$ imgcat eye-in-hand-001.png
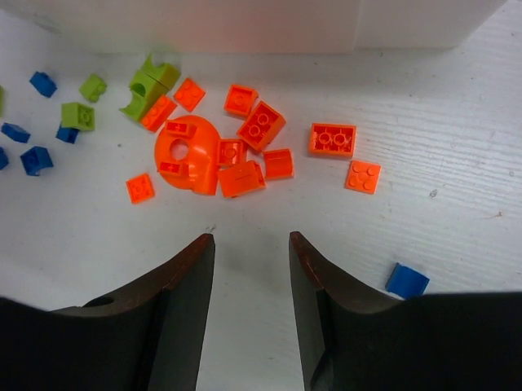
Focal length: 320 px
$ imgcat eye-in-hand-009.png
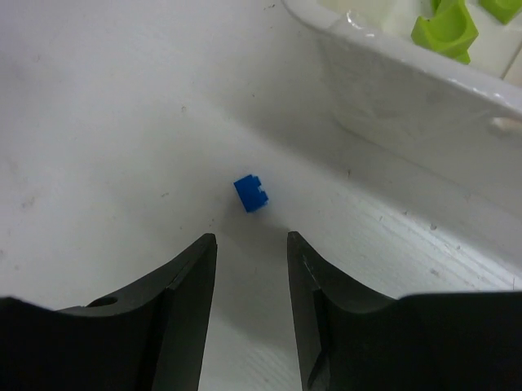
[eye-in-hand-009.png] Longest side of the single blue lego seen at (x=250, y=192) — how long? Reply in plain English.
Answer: End to end, the single blue lego seen at (x=250, y=192) spans about 1.7 cm.
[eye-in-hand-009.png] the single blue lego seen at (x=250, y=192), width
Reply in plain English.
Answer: The estimated width of the single blue lego seen at (x=250, y=192) is 1.1 cm.
